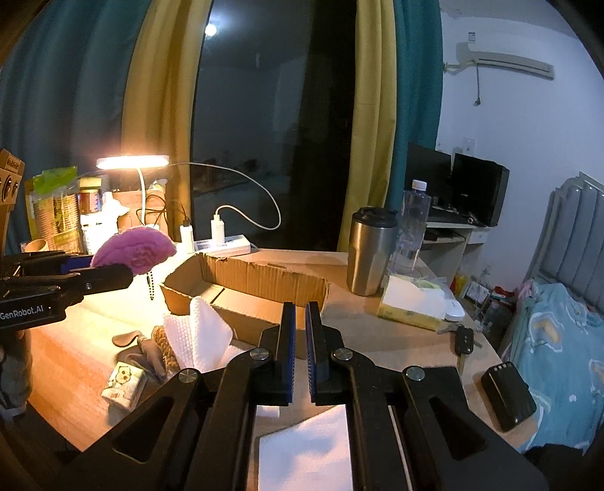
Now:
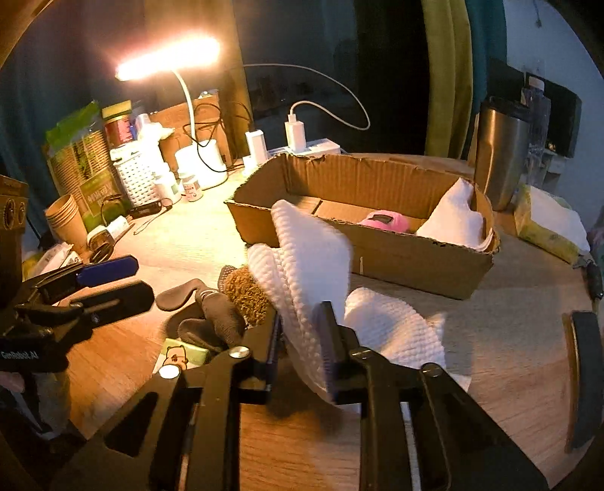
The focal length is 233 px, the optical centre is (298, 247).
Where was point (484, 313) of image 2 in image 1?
hidden
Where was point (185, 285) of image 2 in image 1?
[130, 333]
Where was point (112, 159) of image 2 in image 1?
[81, 224]
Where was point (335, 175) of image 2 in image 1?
[233, 272]
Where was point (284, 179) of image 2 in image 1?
[201, 270]
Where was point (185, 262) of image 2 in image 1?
[130, 318]
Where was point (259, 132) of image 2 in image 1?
[190, 228]
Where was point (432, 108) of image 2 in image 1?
[347, 202]
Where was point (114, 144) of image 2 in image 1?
[84, 211]
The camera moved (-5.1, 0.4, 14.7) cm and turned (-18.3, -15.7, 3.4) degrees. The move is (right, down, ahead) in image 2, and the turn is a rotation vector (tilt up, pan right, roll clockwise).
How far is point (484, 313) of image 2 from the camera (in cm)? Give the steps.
Same point in image 1: hidden, so can't triangulate
Estimated depth ≈ 16.0 cm
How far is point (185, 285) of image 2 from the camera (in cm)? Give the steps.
Same point in image 1: (130, 333)
Lens distortion: too large to triangulate
Estimated depth ≈ 21.3 cm
